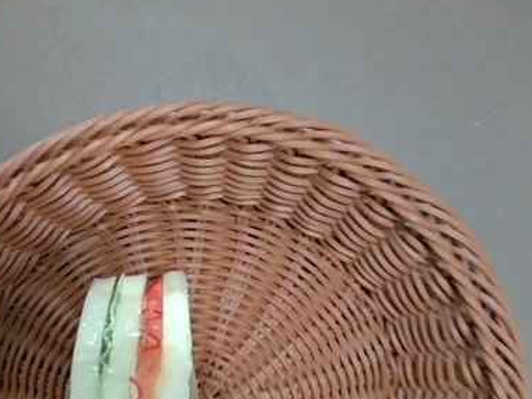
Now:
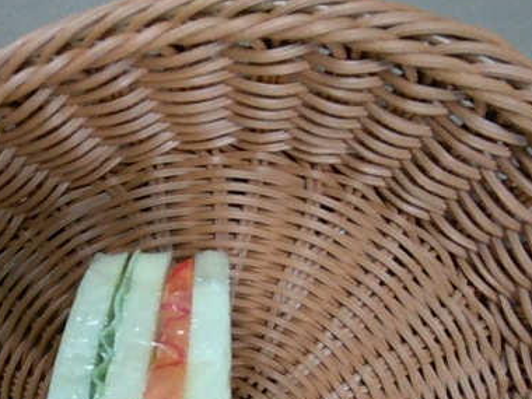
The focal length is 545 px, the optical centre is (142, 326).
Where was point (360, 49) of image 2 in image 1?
[256, 138]
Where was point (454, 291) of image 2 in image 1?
[346, 287]
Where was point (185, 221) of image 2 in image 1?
[154, 251]
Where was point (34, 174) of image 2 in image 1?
[47, 226]
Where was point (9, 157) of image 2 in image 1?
[30, 216]
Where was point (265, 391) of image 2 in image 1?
[220, 367]
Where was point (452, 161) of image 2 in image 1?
[328, 201]
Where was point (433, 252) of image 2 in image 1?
[329, 261]
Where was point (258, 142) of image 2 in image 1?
[201, 194]
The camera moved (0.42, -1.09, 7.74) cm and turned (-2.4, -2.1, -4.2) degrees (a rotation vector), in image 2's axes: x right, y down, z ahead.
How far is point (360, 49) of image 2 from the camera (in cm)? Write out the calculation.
In image 1: (256, 138)
Lens distortion: small
With the camera's turn undone = (256, 138) rotated by (2.4, 2.1, 4.2) degrees = (294, 120)
Shift in y = 120 - 49 = 71 px
Pixels from centre = 120 - 326 = -206 px
Depth = (focal length · move down - pixels from centre · move ahead) / shift = (545 · (-1.09) - (-206) · 7.74) / 71 = (-594.05 - (-1594.44)) / 71 = 1000.39 / 71 = 14.1 cm
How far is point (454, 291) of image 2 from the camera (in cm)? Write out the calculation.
In image 1: (346, 287)
Lens distortion: small
With the camera's turn undone = (346, 287) rotated by (2.4, 2.1, 4.2) degrees = (373, 279)
Shift in x = 373 - 454 = -81 px
Pixels from centre = 373 - 142 = 231 px
Depth = (focal length · move right - pixels from centre · move ahead) / shift = (545 · 0.42 - 231 · 7.74) / (-81) = (228.9 - 1787.94) / (-81) = -1559.04 / (-81) = 19.2 cm
